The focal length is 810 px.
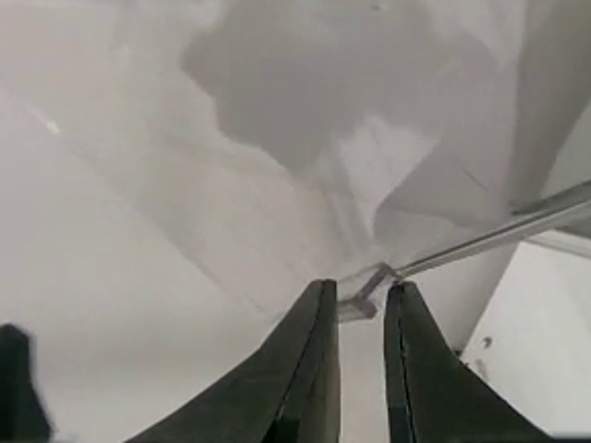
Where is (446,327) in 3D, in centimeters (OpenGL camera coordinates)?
(13.7, -9.6, -72.9)

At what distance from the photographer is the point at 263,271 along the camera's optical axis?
67.5 centimetres

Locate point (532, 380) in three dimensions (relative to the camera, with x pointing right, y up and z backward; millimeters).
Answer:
(171, -115, -574)

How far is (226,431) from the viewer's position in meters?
0.08

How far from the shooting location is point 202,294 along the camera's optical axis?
2.260 feet

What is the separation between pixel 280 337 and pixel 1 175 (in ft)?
1.82

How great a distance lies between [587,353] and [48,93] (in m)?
0.41

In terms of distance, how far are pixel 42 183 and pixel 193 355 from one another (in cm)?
19.7

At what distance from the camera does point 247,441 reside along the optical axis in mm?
78

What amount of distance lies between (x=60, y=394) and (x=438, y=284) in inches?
13.13

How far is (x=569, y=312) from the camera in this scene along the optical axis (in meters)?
0.55

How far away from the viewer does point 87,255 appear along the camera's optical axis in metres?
0.66

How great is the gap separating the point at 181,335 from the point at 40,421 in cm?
34.3

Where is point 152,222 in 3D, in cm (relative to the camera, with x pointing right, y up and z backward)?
(-10.9, 0.0, -65.1)

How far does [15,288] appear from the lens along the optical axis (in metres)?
0.67

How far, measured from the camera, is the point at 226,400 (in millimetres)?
92

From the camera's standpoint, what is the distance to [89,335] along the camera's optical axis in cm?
69.7
